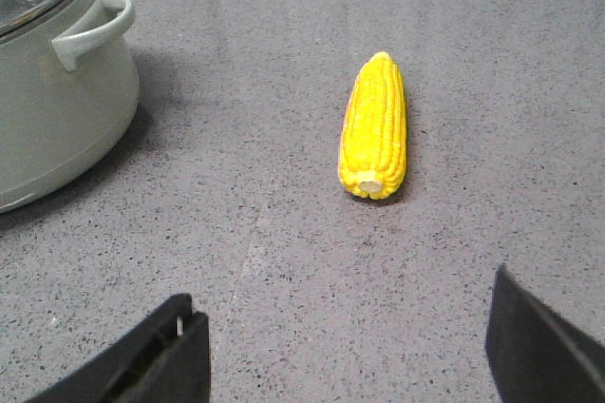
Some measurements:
Q: Is the corn within 3 cm of the gripper's line of approach?
(A) No
(B) Yes
A: A
Q: The pot side handle left of the gripper?
(A) No
(B) Yes
A: B
Q: please estimate depth for the pot side handle
(A) 66.2 cm
(B) 233.6 cm
(C) 124.4 cm
(D) 35.3 cm
A: D
